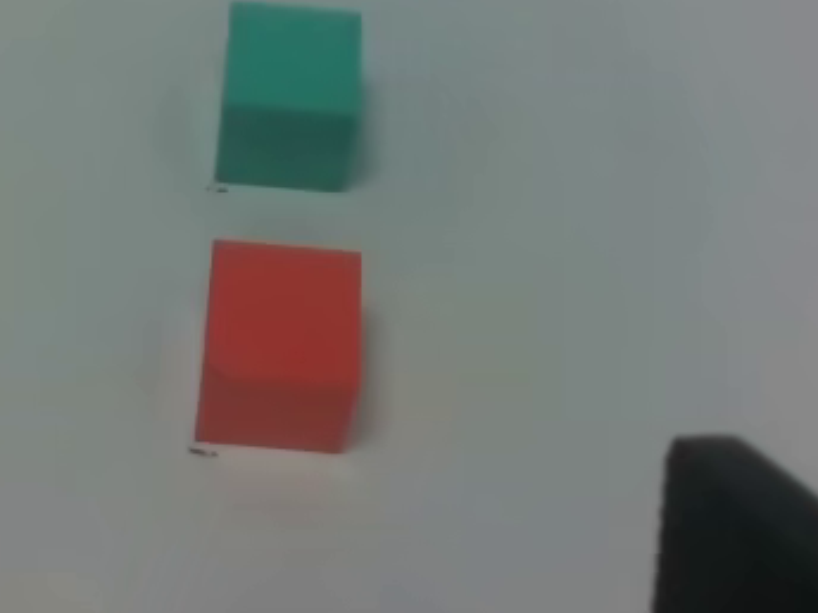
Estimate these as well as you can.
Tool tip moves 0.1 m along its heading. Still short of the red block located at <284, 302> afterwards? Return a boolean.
True

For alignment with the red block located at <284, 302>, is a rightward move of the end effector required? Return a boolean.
True

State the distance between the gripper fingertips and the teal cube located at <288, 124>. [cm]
30.1 cm

